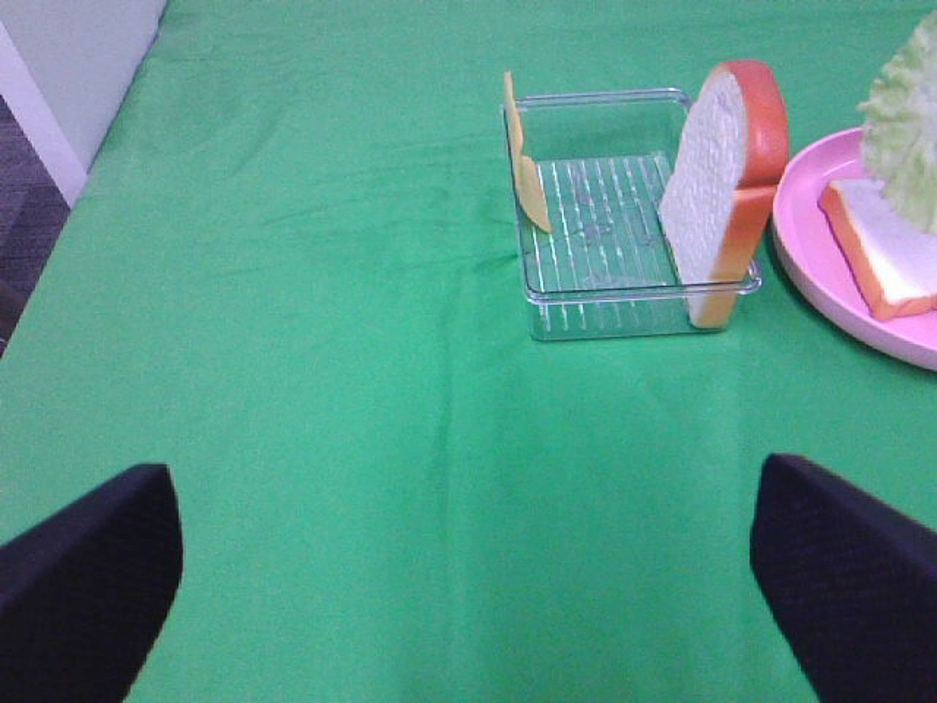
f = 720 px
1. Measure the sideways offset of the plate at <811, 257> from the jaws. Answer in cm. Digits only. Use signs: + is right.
23.2
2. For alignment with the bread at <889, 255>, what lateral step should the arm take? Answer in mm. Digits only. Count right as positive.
263
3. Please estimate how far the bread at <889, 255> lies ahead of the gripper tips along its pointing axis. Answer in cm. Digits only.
32.5
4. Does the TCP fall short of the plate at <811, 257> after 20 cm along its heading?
Yep.
